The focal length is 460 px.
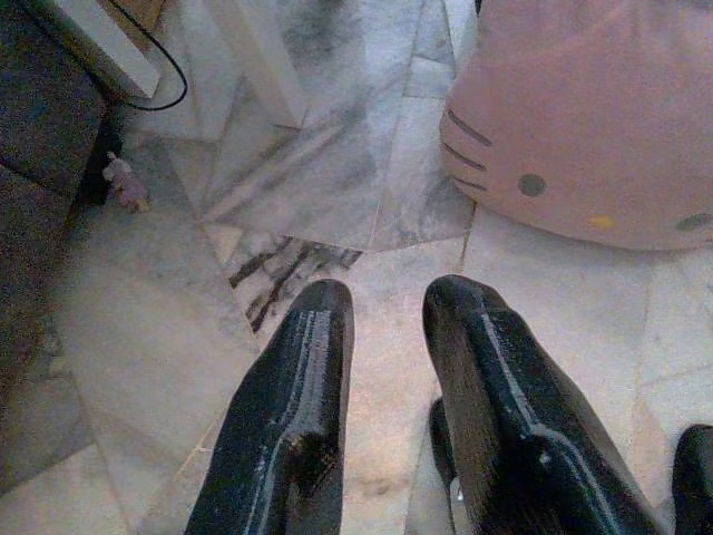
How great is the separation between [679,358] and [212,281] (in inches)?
26.83

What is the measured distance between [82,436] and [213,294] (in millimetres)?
298

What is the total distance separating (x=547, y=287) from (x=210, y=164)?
22.55 inches

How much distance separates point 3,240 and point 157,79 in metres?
0.384

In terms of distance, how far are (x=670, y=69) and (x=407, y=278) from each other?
39.5cm

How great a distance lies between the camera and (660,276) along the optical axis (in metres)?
0.633

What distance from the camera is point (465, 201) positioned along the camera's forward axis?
691 mm

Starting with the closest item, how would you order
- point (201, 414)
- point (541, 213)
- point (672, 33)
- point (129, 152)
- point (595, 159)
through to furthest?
point (672, 33) → point (595, 159) → point (541, 213) → point (201, 414) → point (129, 152)

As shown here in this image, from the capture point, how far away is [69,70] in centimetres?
62.5

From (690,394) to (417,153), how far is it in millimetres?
507

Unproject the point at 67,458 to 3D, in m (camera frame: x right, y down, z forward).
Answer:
(-0.455, 0.299, 0.698)

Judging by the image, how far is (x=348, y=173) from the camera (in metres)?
0.727

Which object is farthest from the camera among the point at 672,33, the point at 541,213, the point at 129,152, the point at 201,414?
the point at 129,152

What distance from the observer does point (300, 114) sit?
2.428 feet

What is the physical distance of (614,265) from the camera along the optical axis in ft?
2.105

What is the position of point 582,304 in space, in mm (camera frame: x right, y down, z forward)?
(311, 55, 635)

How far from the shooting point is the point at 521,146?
496mm

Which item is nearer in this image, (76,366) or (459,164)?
(459,164)

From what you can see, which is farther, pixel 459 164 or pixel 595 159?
pixel 459 164

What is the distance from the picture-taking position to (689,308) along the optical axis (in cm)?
62.1

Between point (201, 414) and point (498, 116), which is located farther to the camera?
point (201, 414)

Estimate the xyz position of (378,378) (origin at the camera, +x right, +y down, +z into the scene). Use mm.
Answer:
(25, 160, 644)

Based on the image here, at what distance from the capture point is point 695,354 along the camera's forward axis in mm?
607
